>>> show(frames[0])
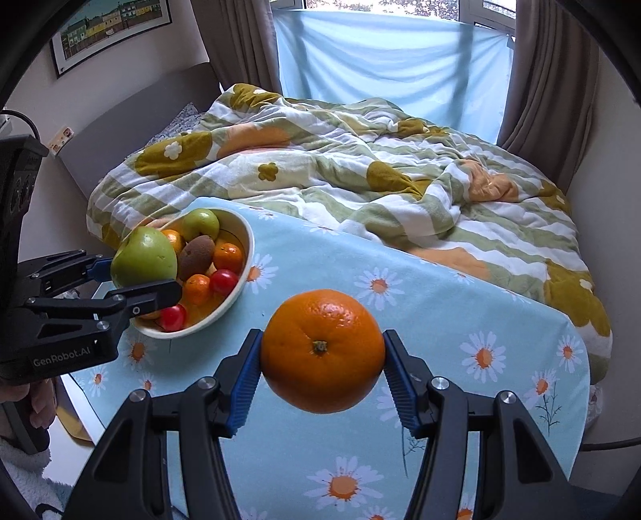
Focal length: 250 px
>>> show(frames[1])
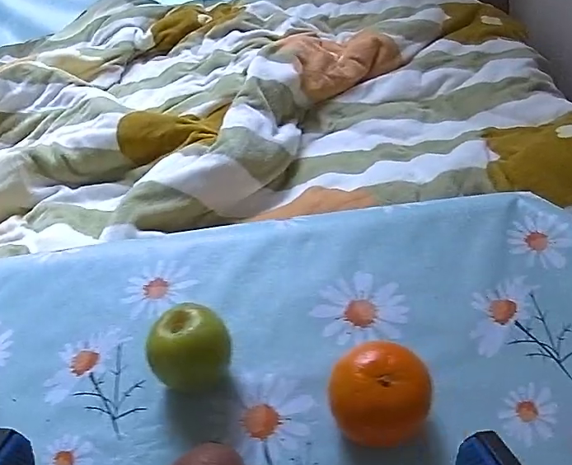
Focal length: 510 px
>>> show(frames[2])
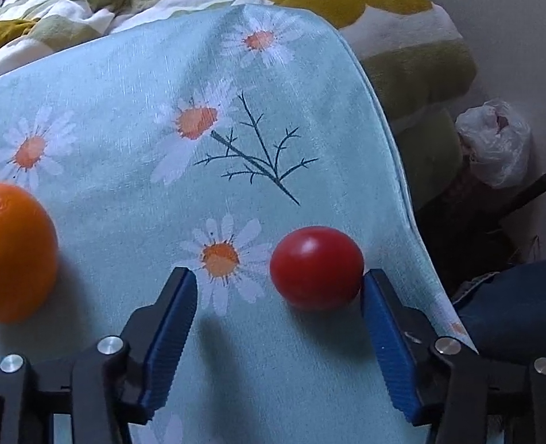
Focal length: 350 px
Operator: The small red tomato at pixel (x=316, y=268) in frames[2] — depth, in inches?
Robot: 4.4
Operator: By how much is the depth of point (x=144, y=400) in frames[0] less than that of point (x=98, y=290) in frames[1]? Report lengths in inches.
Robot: 12.1
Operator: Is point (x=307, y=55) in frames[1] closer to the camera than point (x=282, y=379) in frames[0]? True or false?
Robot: False.
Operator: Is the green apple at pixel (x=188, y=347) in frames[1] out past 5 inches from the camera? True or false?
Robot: True.
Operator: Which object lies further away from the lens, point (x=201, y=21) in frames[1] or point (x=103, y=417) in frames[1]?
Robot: point (x=201, y=21) in frames[1]
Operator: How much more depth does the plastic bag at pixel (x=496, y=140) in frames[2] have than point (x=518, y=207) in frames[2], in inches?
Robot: 4.4
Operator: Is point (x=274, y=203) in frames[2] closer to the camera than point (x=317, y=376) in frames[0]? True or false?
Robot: False.
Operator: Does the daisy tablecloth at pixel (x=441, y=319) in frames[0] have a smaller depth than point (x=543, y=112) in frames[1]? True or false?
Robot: True.
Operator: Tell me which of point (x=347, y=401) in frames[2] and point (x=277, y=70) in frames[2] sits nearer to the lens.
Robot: point (x=347, y=401) in frames[2]
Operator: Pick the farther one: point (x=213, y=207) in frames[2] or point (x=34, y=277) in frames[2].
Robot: point (x=213, y=207) in frames[2]
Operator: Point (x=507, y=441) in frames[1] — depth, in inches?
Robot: 10.2
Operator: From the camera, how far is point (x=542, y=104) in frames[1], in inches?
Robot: 27.5
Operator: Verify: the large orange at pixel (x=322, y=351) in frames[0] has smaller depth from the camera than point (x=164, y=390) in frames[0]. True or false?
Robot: True.
